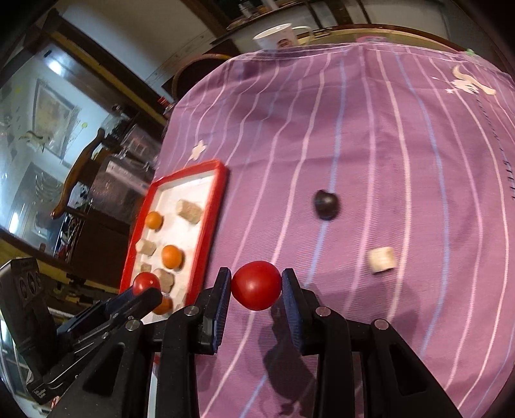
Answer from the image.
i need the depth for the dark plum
176 millimetres
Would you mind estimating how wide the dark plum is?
28 millimetres
